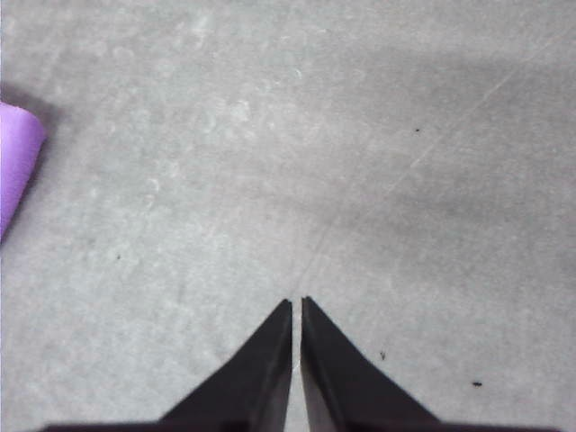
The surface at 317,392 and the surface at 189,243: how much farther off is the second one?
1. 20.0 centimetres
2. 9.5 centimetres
1.
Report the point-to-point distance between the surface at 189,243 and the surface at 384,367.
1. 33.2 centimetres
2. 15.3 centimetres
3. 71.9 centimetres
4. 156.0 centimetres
2.
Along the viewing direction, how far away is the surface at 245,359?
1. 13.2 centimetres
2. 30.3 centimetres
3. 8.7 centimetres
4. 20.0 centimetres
3.
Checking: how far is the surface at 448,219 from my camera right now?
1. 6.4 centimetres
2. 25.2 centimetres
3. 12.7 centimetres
2.
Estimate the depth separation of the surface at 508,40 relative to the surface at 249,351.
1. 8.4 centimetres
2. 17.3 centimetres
2.
